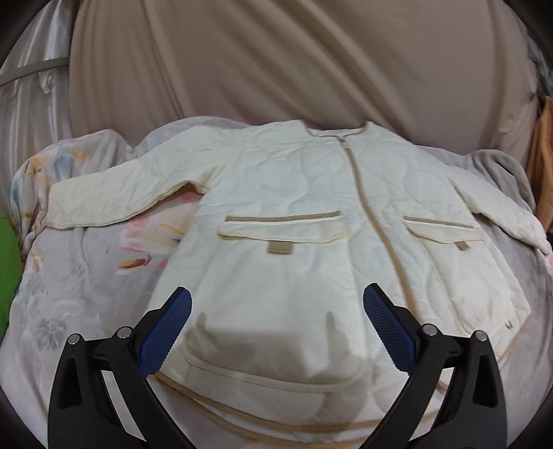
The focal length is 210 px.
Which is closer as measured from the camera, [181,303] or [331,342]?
[181,303]

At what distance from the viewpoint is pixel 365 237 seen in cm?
24.3

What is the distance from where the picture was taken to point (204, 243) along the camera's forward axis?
0.780 ft

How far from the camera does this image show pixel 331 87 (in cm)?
43.1

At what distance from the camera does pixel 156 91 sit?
1.488ft

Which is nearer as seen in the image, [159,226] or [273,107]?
[159,226]

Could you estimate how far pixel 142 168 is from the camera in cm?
39.6

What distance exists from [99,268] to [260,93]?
509 mm

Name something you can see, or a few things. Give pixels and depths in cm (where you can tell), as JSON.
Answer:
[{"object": "green cushion", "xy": [7, 262]}, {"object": "grey floral blanket", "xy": [86, 276]}, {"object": "beige curtain", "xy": [276, 69], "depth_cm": 41.2}, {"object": "cream quilted jacket", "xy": [311, 214], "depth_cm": 28.1}]

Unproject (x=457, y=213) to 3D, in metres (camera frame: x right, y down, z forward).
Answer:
(0.324, -0.022, 0.281)

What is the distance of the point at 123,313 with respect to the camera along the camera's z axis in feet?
0.506

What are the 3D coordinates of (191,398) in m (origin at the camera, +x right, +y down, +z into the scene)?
(-0.063, 0.128, 0.112)

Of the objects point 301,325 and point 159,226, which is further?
point 159,226

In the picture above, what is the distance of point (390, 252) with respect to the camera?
222 millimetres

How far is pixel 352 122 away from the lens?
19.65 inches

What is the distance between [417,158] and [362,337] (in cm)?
41.7

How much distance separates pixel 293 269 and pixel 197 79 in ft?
1.778

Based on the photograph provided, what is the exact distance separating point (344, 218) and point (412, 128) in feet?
1.513
